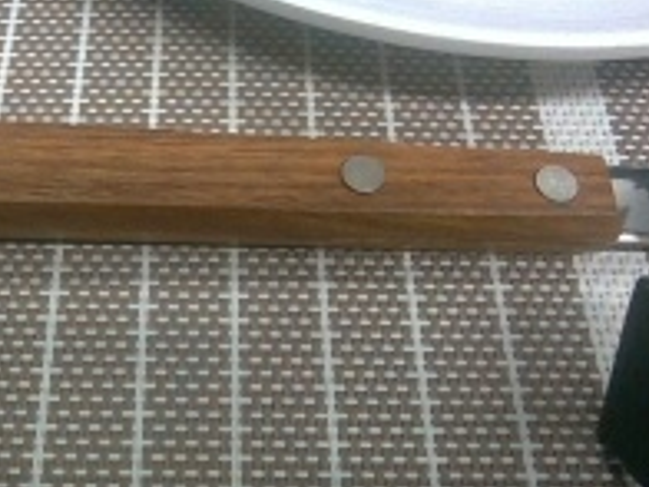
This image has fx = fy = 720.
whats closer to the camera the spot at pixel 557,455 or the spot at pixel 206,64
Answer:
The spot at pixel 557,455
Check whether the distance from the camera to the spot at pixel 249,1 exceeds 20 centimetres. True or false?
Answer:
False
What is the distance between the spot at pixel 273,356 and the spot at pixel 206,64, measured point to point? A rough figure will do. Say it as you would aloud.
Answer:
Five centimetres
